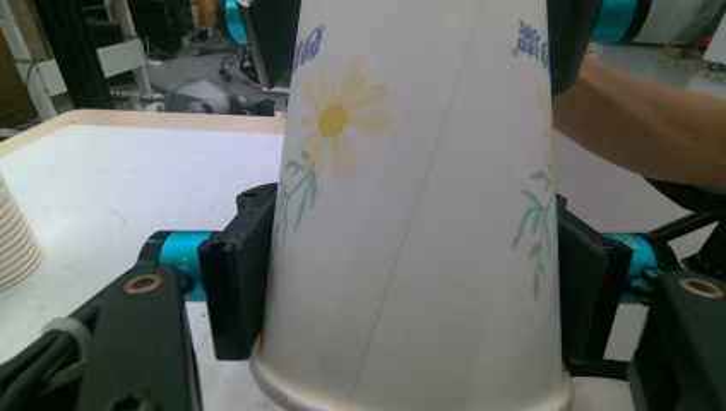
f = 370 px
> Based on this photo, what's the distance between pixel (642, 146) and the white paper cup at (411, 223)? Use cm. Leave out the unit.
32.4
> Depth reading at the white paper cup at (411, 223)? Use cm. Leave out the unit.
6.5
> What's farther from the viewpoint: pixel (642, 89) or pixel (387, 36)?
pixel (642, 89)
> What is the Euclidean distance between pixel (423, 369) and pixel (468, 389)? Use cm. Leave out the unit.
0.9
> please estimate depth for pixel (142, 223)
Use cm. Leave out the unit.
32.6
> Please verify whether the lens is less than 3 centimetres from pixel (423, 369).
no
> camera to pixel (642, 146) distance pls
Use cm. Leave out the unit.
29.8
